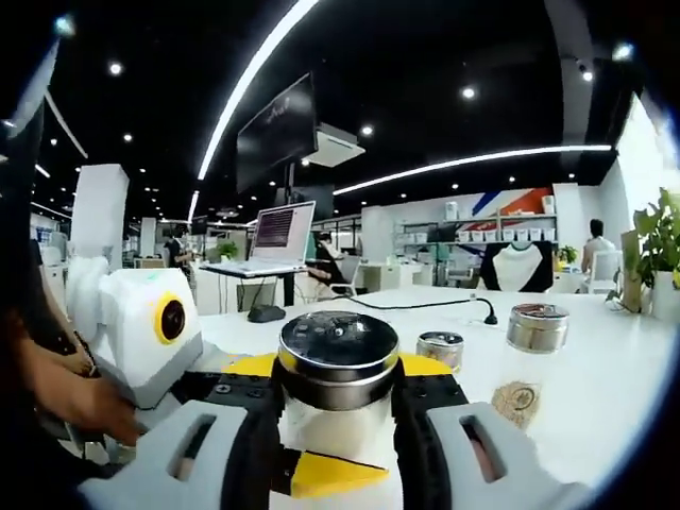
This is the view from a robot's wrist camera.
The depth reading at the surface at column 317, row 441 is 0.08 metres.
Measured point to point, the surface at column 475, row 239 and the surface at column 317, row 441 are 5.35 metres apart.
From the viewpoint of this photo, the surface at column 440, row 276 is 4.12 metres away.
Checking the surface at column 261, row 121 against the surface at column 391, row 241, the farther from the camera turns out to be the surface at column 391, row 241.
